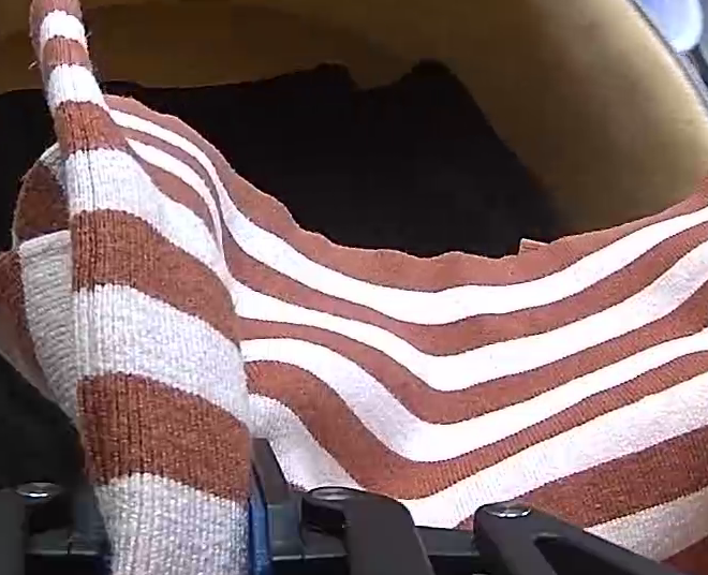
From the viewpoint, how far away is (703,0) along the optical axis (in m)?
1.64

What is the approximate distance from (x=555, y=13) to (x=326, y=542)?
0.48 meters

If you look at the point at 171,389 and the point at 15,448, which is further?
the point at 15,448

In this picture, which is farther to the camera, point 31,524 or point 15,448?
point 15,448

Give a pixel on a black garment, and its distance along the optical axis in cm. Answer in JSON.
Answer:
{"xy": [395, 181], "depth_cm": 52.4}

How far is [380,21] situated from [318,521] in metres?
0.54

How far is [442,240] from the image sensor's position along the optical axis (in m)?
0.51

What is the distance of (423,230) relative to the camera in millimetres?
509

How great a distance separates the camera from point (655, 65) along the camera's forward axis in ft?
1.55

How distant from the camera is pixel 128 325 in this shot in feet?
0.34

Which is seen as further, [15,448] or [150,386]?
[15,448]

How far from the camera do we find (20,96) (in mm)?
467

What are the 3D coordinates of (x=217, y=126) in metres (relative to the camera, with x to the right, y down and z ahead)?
(-0.087, -0.105, 0.506)

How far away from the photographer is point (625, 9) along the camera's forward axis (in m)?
0.48

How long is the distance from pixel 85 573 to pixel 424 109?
504 millimetres

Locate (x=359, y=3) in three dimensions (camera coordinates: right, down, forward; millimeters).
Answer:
(10, -214, 581)

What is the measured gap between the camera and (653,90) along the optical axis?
47.2cm

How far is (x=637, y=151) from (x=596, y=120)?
0.04 metres

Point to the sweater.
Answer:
(556,332)
